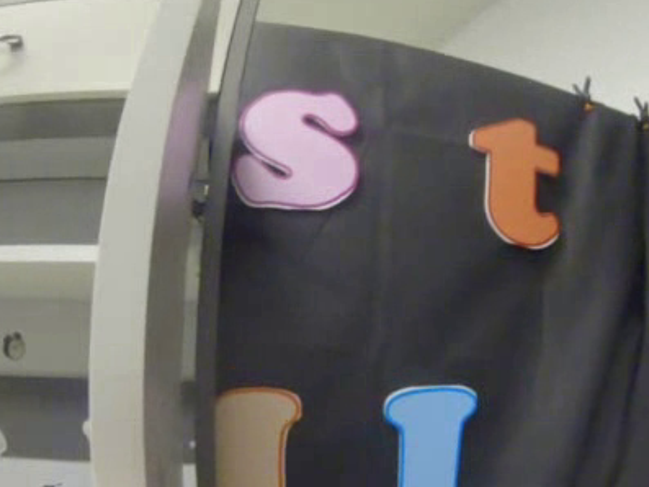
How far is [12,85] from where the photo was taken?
37.6cm

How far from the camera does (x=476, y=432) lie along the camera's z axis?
0.694 metres

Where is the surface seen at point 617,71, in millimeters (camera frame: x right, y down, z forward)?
(764, -590, 1211)

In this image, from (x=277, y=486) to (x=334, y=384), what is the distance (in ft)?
0.592

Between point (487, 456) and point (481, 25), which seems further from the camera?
point (481, 25)

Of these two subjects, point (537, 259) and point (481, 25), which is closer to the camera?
point (537, 259)

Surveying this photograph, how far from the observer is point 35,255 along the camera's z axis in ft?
1.195

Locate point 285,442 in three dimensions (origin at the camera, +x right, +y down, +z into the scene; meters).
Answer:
(-0.057, 0.302, 0.654)

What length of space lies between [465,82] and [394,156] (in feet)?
0.787

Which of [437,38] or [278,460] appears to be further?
[437,38]

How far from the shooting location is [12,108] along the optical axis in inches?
15.42

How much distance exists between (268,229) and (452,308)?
29.1cm

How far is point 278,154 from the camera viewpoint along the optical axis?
2.449 ft

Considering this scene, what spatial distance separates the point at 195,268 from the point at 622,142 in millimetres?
846

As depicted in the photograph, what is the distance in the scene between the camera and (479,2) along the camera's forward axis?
1.905 meters

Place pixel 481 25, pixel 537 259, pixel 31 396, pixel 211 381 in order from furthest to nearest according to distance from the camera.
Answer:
pixel 481 25 > pixel 537 259 > pixel 31 396 > pixel 211 381

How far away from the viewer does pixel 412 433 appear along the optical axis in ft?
2.226

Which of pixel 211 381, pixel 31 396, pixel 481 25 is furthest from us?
pixel 481 25

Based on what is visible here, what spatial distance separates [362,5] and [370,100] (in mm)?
1470

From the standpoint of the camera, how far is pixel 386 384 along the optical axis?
0.692m

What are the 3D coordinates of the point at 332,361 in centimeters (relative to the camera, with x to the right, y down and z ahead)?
(1.1, 18.3, 69.2)

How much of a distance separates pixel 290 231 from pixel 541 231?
1.288ft

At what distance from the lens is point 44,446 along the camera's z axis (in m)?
0.544
